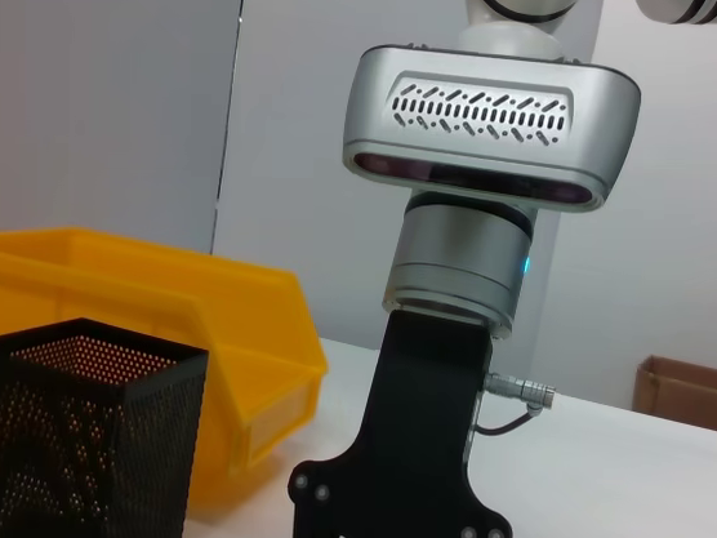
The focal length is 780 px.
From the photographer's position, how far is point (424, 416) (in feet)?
0.983

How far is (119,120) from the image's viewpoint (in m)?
0.727

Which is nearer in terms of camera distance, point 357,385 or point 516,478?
point 516,478

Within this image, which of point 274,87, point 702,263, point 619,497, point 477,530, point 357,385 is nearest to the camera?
point 477,530

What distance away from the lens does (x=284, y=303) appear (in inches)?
21.38

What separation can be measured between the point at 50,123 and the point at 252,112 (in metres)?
0.314

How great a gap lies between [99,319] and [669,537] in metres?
0.382

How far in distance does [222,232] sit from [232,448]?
0.550 m

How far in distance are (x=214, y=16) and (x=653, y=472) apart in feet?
2.046

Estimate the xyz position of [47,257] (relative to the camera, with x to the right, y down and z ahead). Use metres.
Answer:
(-0.223, -0.008, 0.562)

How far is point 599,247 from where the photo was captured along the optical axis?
2822 mm

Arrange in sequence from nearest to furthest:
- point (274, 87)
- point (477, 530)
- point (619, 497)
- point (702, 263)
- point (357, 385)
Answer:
1. point (477, 530)
2. point (619, 497)
3. point (357, 385)
4. point (274, 87)
5. point (702, 263)

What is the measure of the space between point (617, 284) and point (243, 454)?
2603 mm

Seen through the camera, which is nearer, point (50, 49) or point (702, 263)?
point (50, 49)

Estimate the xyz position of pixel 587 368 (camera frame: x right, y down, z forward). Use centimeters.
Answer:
(83.3, 36.3, 288.3)

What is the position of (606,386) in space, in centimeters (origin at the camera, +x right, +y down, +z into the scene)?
(90.0, 42.7, 287.5)

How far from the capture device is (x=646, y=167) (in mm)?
2756

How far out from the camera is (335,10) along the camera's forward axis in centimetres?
90.2

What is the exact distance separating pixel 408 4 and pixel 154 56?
30.2 cm

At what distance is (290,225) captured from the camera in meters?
0.942

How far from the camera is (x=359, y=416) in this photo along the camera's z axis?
64.5 centimetres

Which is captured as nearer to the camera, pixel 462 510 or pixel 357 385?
pixel 462 510

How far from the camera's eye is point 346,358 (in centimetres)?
82.1
